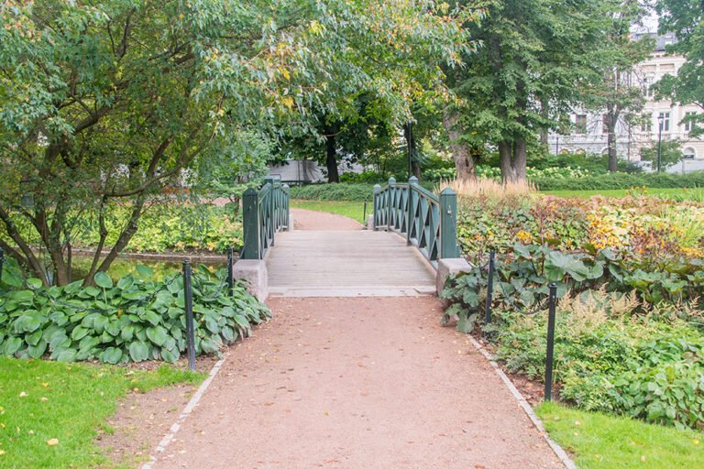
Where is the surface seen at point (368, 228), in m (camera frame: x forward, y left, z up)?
(18.39, -0.49, 0.17)

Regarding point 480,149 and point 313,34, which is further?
point 480,149

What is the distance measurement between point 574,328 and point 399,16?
388 centimetres

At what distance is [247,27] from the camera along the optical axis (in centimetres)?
593

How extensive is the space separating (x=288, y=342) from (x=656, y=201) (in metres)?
9.05

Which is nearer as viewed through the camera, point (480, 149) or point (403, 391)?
point (403, 391)

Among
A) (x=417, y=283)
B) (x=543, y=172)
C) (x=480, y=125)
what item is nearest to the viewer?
(x=417, y=283)

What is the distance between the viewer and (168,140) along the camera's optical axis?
23.0ft

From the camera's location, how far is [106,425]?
14.6 ft

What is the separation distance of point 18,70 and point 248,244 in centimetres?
422

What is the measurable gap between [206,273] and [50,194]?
1929 millimetres

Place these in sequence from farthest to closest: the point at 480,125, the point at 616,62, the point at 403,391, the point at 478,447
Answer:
the point at 616,62, the point at 480,125, the point at 403,391, the point at 478,447

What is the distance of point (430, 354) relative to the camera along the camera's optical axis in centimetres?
638

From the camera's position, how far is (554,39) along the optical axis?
22.4 meters

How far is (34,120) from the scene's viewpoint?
559 cm

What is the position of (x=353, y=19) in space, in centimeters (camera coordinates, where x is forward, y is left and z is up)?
(650, -1, 219)

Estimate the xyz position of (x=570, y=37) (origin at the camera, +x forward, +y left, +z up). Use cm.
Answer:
(2202, -754, 682)

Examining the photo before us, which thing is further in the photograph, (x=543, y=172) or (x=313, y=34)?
(x=543, y=172)

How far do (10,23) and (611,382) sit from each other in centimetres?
526

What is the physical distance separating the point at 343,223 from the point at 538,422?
17.6 meters

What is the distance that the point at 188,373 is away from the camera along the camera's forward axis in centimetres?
559

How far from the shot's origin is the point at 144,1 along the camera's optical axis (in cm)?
576

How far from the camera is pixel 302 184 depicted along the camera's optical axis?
39.6 m
